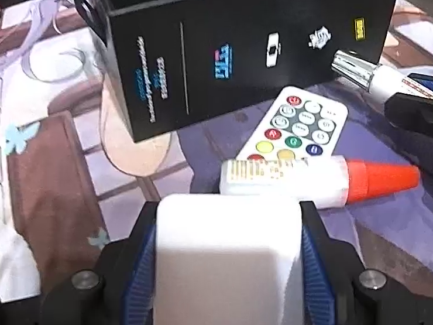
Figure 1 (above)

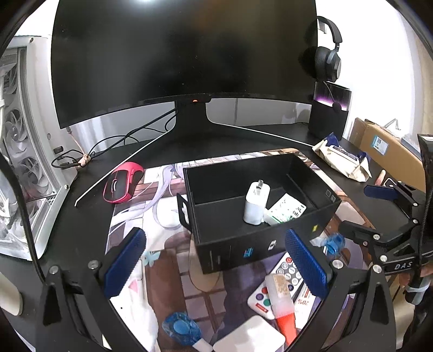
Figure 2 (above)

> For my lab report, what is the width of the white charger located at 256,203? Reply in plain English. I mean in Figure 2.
Edge to edge, the white charger located at 256,203 spans 0.026 metres.
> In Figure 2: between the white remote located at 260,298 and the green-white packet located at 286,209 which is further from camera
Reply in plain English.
Comparing the green-white packet located at 286,209 and the white remote located at 260,298, the more distant object is the green-white packet.
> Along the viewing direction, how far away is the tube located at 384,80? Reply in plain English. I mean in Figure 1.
The distance from the camera to the tube located at 384,80 is 0.175 metres.
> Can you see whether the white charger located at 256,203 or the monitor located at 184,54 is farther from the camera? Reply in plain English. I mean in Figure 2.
For the white charger located at 256,203 versus the monitor located at 184,54, the deeper object is the monitor.
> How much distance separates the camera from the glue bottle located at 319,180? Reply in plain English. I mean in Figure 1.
By my estimate, the glue bottle located at 319,180 is 0.131 metres from the camera.
